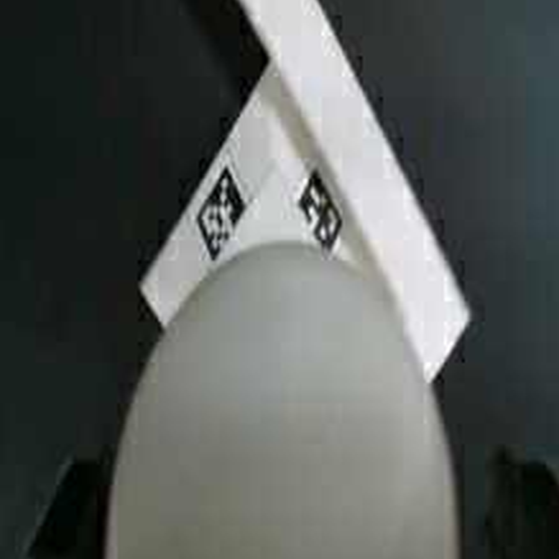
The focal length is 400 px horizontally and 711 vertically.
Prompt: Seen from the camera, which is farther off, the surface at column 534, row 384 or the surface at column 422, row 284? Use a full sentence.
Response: The surface at column 534, row 384 is the more distant one.

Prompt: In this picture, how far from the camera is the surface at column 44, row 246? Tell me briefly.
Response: Roughly 195 millimeters from the viewpoint.

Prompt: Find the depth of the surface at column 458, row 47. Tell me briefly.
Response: I'd estimate 191 millimeters.

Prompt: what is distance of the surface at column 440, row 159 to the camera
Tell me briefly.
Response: I'd say 197 millimeters.

